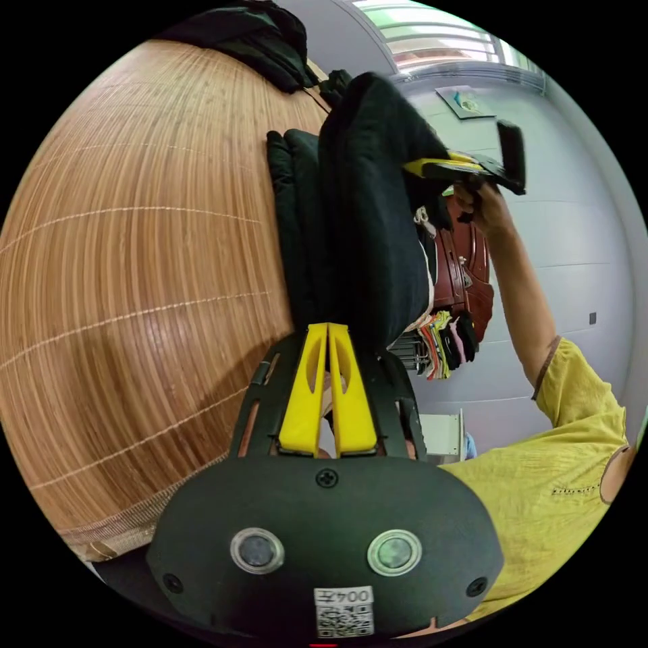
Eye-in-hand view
From the viewpoint of this photo, the spot at (x=320, y=257) is 17 cm away.
The range from the camera to the spot at (x=177, y=277) is 11 cm.
From where the picture was taken, the spot at (x=310, y=255) is about 18 cm away.
A string stretched from the spot at (x=320, y=257) to the spot at (x=310, y=255) would measure 1 cm.
The spot at (x=470, y=257) appears at a camera distance of 129 cm.
The camera sees the spot at (x=309, y=244) at a depth of 18 cm.
Between the spot at (x=196, y=327) and the spot at (x=295, y=258), the greater distance from the camera belongs to the spot at (x=295, y=258).
